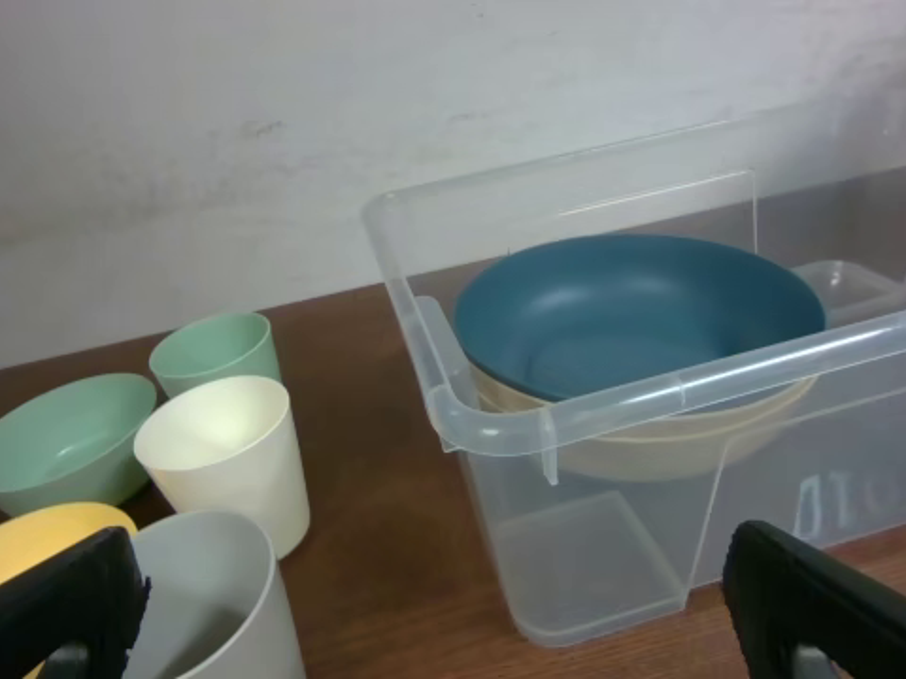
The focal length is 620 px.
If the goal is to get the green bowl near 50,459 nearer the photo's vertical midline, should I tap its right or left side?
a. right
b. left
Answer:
b. left
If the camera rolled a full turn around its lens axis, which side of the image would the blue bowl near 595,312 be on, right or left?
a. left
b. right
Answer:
b. right
